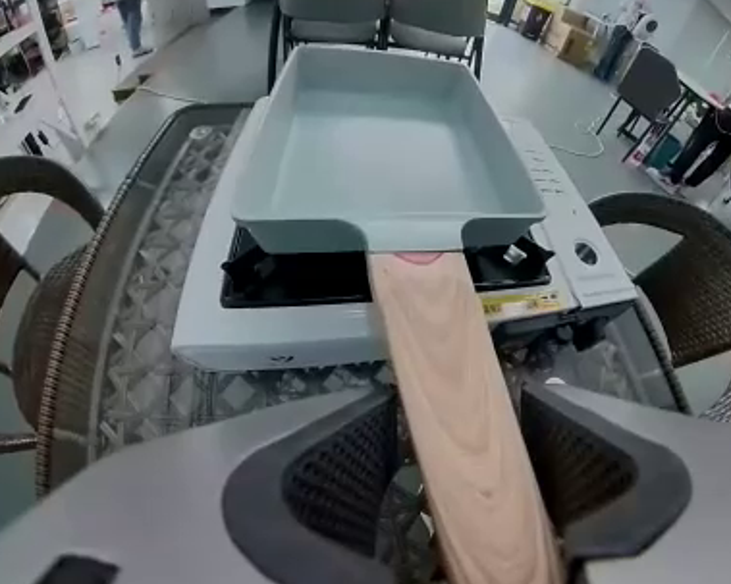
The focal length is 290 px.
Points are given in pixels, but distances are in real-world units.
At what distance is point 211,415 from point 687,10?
6.865 meters

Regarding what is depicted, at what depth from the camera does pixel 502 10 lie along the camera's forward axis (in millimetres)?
2754

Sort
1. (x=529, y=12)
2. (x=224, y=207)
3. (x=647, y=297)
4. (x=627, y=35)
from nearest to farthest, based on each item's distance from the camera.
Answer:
(x=224, y=207), (x=647, y=297), (x=627, y=35), (x=529, y=12)

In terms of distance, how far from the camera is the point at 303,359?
0.204 metres

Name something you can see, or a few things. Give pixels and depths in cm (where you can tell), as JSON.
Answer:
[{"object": "handle", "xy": [442, 380]}, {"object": "stove", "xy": [558, 224], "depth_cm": 20.7}, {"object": "pan", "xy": [373, 139]}]

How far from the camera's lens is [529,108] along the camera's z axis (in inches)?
66.32

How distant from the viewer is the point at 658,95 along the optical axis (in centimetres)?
93.8

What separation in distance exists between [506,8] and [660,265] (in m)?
4.849

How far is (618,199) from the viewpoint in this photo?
0.457 meters

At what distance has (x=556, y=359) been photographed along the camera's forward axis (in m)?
0.247

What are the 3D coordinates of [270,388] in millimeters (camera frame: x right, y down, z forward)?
(-80, 80, 251)

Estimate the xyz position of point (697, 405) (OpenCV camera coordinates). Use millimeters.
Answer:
(1537, 677, 824)

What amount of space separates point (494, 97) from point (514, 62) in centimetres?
118.1

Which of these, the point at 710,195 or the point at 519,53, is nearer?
the point at 710,195

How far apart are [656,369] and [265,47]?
2.903m

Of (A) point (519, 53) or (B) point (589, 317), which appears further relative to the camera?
(A) point (519, 53)

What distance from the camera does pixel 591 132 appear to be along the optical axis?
1.611 metres

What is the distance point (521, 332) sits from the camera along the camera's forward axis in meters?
0.190
